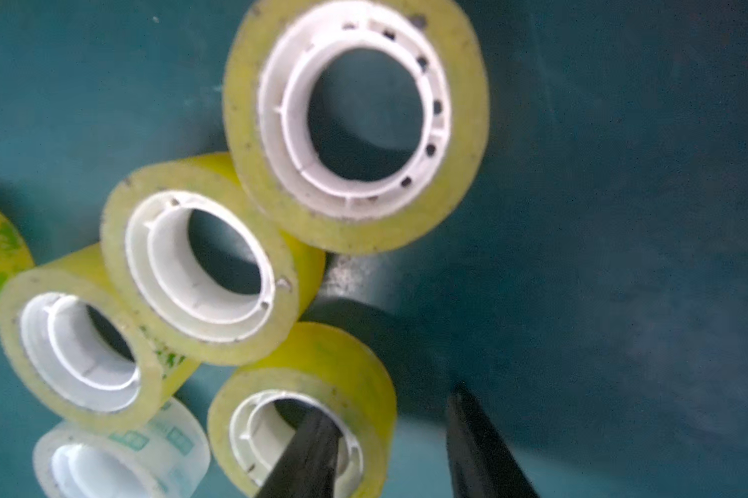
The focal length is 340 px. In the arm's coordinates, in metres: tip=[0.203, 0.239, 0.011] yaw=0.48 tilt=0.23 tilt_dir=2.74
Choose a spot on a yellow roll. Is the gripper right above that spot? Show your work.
Yellow roll: at (337, 359)
Where the gripper would land: (385, 430)
Offset right in the image ≈ -0.011 m
Offset up in the image ≈ 0.025 m
Image right, in the arm's axes = (cos(yaw), sin(yaw)) = (cos(0.48), sin(0.48)) = (0.887, 0.462)
Image up, in the arm's axes = (-sin(yaw), cos(yaw)) = (-0.462, 0.887)
Move = offset right × image right + offset up × image up = -0.011 × (0.887, 0.462) + 0.025 × (-0.462, 0.887) = (-0.021, 0.017) m
Goal = tip + move = (0.203, 0.239) + (-0.021, 0.017) = (0.182, 0.256) m
Distance to move = √((-0.021)² + 0.017²) = 0.027 m
Lined up (within 0.02 m)? 0.027 ≥ 0.02, so no
